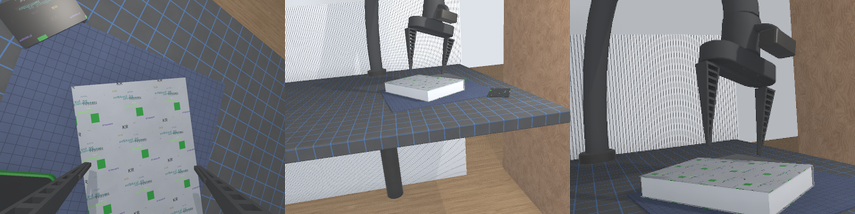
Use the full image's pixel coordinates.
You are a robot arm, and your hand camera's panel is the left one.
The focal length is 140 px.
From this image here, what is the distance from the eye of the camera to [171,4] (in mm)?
219

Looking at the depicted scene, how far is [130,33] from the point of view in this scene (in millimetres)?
199

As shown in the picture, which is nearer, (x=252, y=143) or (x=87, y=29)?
(x=87, y=29)

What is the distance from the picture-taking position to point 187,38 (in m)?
0.225

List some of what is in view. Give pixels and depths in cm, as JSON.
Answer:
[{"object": "book", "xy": [137, 148], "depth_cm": 16.4}, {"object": "card", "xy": [39, 19], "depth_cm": 16.5}]

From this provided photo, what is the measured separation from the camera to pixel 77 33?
0.177 meters

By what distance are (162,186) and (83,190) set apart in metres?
0.103

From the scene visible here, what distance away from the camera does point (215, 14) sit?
0.243 m

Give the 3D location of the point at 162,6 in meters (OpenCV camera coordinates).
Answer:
(0.031, -0.159, 0.214)

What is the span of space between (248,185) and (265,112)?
14.5 centimetres

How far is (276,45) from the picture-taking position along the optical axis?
1.270 metres

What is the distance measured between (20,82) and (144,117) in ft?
0.501

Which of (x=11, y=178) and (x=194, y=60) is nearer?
(x=11, y=178)

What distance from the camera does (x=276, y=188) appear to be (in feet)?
0.893

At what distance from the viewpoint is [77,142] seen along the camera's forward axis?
0.569 feet

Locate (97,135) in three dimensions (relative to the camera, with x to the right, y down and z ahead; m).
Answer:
(-0.051, 0.032, 0.151)

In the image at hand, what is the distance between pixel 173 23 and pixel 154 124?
0.169 metres

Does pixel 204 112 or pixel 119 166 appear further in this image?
pixel 204 112
